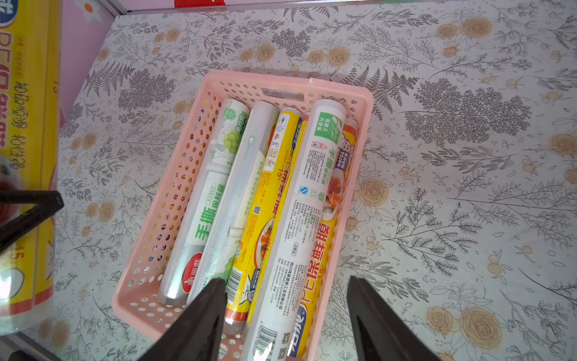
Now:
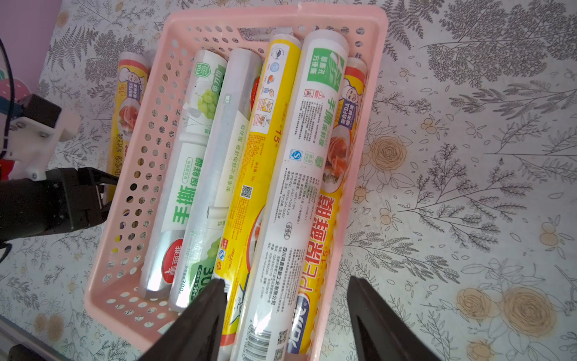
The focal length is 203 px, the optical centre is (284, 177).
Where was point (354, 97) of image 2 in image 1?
[348, 147]
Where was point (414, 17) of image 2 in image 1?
[395, 89]
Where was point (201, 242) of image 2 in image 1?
[221, 257]
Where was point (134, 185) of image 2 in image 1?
[164, 203]
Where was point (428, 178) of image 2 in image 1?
[405, 214]
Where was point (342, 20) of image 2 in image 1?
[341, 94]
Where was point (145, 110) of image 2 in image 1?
[181, 143]
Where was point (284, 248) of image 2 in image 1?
[291, 263]
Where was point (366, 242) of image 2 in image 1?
[355, 264]
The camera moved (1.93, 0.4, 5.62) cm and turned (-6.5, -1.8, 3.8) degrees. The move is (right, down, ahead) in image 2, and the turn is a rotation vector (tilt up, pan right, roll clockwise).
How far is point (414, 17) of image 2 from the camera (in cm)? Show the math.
Same point in image 1: (395, 89)
Lens distortion: small, but non-square pixels can throw off triangulation
Estimated depth ≈ 25.3 cm
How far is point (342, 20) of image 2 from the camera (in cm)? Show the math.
Same point in image 1: (341, 94)
Lens distortion: small, but non-square pixels can throw off triangulation
Estimated depth ≈ 19.3 cm
